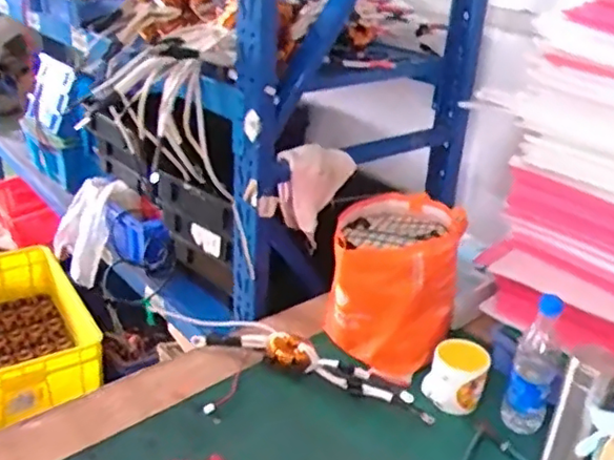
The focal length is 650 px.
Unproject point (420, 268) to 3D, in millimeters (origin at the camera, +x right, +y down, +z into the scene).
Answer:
(180, 61, 1029)

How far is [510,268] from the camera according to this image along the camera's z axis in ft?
3.643

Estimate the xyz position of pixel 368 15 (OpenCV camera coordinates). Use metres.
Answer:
(0.121, -0.422, 1.267)

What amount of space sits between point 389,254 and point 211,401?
1.187 feet

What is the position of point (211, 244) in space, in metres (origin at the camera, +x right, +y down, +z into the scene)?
(-0.217, 0.032, 1.472)

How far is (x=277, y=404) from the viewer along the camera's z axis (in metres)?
1.010

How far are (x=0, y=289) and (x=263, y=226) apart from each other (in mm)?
1213

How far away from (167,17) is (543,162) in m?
0.754

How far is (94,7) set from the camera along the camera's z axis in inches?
55.84

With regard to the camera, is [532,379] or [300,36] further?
[300,36]

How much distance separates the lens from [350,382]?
1.032 meters

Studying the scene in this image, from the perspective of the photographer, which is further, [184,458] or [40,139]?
[40,139]

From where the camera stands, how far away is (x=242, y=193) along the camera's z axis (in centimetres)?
116.0

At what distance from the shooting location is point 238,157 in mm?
1126

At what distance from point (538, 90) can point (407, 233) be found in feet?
1.044

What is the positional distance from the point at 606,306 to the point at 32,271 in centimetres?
162.4

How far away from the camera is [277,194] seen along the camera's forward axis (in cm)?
120.0

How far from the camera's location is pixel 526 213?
3.762 ft

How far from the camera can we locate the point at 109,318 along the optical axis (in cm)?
201.8

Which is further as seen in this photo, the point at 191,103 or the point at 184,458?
the point at 191,103

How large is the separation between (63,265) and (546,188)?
4.674ft

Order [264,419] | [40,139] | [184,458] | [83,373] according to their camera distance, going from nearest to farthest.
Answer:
[184,458] < [264,419] < [83,373] < [40,139]

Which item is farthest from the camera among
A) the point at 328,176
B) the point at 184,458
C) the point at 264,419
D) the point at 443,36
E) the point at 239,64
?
the point at 443,36
